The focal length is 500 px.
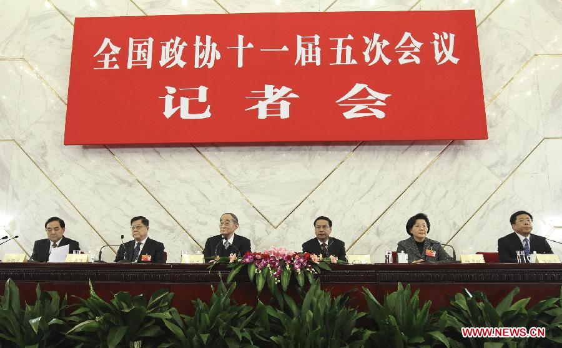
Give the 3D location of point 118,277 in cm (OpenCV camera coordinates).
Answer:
(-89, 57, 273)

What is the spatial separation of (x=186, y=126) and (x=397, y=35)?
7.87ft

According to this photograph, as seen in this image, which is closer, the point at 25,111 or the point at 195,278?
the point at 195,278

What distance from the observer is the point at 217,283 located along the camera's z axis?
2711 millimetres

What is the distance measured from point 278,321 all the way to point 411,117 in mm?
3084

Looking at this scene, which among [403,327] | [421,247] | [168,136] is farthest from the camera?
[168,136]

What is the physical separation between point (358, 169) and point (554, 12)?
8.97 ft

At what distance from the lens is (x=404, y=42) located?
5.21m

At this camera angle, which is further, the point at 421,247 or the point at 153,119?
the point at 153,119

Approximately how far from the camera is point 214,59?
520 cm

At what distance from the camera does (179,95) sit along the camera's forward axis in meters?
5.10

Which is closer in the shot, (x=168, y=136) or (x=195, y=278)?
(x=195, y=278)

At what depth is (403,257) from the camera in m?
3.51

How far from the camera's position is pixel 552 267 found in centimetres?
266

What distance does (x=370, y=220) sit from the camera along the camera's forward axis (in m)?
4.98

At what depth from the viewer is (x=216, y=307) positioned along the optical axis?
245 cm

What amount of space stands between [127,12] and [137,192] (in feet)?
6.66

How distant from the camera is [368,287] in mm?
2670

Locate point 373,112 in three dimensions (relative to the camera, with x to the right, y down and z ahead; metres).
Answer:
(0.93, -0.61, 5.00)

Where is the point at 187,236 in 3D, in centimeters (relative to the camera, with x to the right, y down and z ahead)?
(-95, 63, 501)

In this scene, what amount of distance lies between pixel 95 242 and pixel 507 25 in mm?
4880

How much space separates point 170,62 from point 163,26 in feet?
1.41

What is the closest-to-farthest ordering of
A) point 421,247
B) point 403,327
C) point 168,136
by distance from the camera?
point 403,327 < point 421,247 < point 168,136
